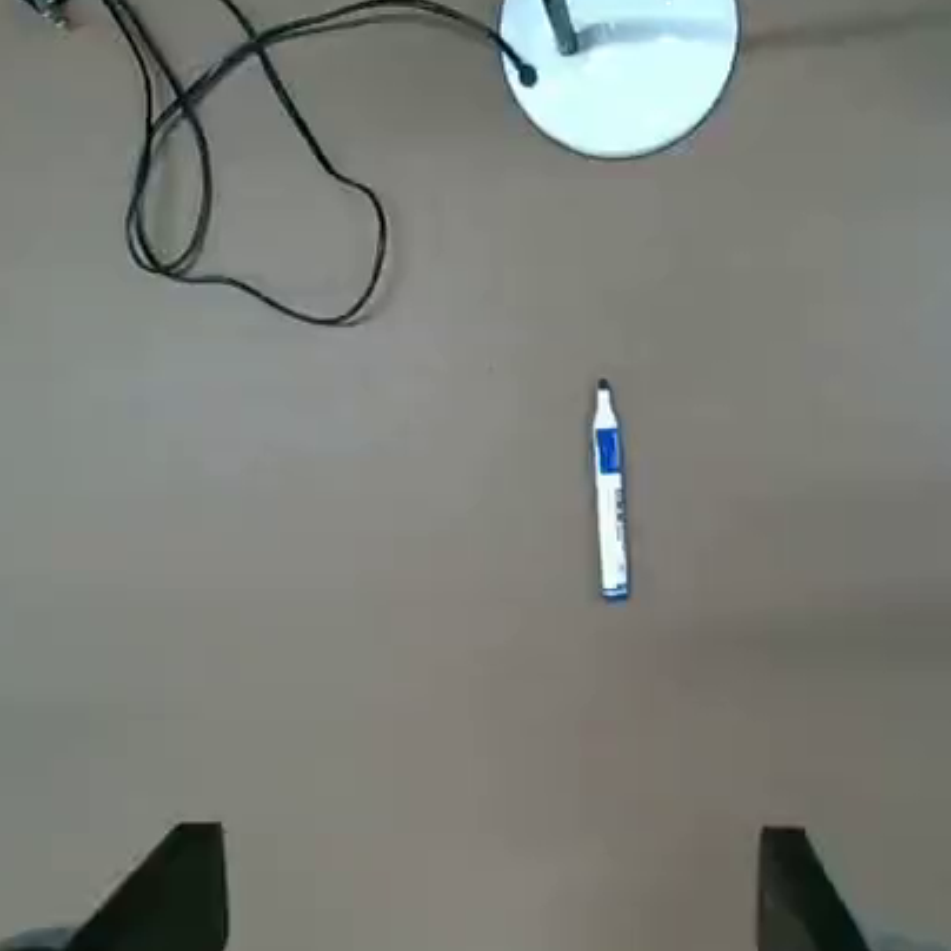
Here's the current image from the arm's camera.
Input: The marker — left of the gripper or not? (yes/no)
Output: No.
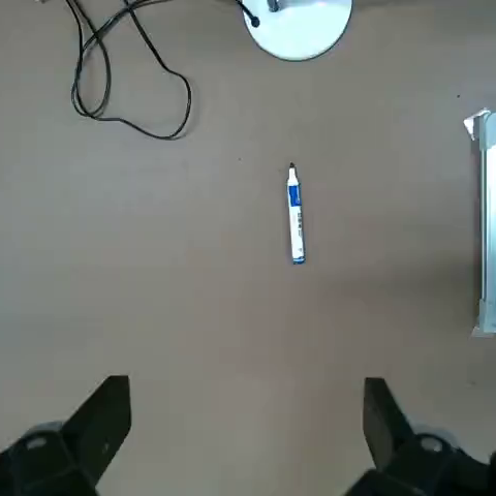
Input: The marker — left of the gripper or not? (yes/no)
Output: No.
